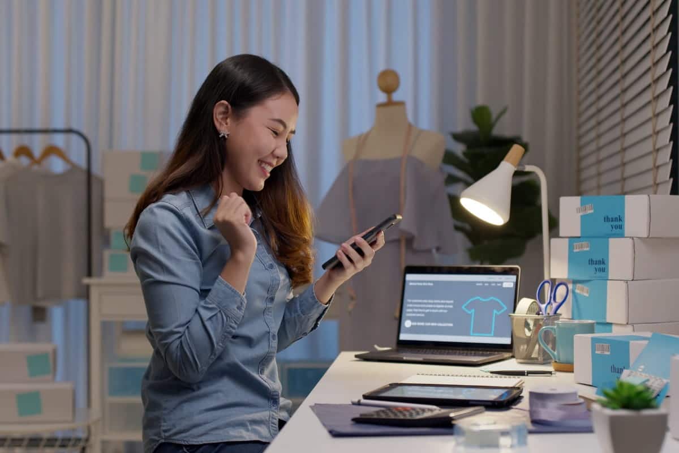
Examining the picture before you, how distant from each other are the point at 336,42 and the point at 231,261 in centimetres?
274

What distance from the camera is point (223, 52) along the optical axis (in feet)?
13.0

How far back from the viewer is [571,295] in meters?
1.81

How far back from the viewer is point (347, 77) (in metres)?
3.88

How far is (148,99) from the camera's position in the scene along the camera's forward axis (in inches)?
155

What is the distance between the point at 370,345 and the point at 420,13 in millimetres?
1725

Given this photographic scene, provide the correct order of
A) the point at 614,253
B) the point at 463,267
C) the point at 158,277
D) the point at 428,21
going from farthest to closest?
the point at 428,21, the point at 463,267, the point at 614,253, the point at 158,277

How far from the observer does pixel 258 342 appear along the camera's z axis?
1458mm

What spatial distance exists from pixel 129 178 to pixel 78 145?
25.6 inches

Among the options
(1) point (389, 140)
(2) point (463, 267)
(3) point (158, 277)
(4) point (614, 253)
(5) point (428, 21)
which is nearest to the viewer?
(3) point (158, 277)

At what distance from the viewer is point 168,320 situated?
51.2 inches

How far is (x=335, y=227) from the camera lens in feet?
10.4

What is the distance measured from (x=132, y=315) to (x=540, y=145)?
2.00 m

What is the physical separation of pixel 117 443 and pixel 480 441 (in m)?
3.29

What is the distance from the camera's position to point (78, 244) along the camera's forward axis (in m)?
3.67

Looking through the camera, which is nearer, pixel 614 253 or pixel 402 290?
pixel 614 253

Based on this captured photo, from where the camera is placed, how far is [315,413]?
1195mm

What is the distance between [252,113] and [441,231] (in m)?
1.78

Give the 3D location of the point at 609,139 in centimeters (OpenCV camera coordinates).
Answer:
(100, -32, 292)

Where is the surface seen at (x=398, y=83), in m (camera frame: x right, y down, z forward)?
(0.25, -0.60, 3.31)

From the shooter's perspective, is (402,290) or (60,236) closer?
(402,290)

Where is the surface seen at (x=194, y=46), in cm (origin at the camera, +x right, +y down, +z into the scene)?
(-72, -90, 395)

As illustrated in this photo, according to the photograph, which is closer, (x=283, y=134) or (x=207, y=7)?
(x=283, y=134)
